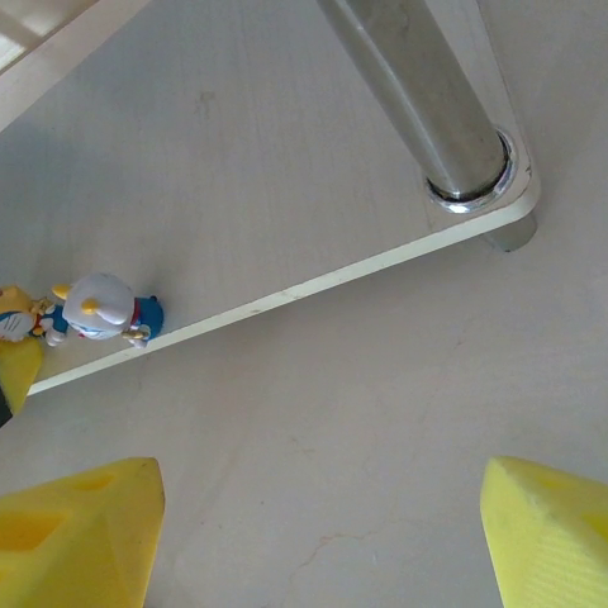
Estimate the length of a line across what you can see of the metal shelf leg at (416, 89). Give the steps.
True span ≈ 2.0 cm
Edge pixels: (384, 109), (458, 64)
Span in pixels = √((458 - 384)² + (109 - 64)²) = 87 px
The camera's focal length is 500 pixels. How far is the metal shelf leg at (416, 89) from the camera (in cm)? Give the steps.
Distance = focal length · true span / span in pixels = 500 · 2.0 / 87 = 11.5 cm
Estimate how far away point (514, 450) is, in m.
0.204
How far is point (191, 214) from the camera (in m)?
0.237
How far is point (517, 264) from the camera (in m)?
0.216
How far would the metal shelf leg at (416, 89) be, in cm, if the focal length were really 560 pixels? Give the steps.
Distance = focal length · true span / span in pixels = 560 · 2.0 / 87 = 12.9 cm
